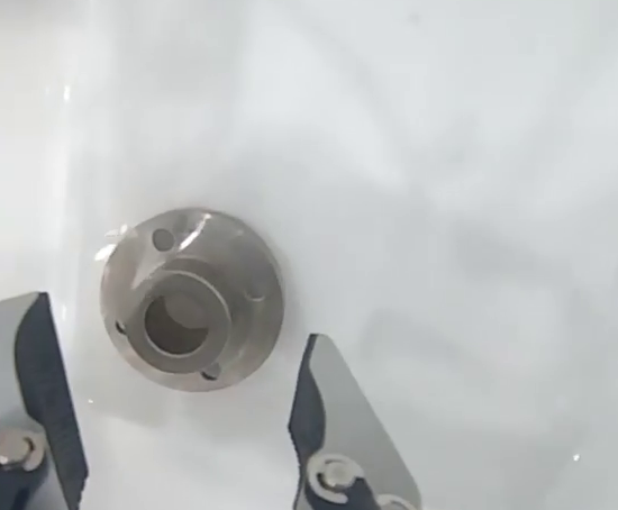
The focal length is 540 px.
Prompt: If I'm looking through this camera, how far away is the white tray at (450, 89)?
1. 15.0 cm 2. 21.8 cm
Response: 1.

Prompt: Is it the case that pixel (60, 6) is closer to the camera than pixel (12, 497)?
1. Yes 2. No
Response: 2.

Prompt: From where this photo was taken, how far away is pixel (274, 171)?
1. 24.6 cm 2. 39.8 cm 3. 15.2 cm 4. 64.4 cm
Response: 3.

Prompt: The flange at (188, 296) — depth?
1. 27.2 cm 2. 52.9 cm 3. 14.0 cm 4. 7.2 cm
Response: 3.

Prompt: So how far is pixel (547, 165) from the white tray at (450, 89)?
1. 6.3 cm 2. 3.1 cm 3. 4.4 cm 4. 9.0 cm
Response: 2.

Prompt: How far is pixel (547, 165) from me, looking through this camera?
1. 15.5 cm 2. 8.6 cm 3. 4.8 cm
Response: 1.

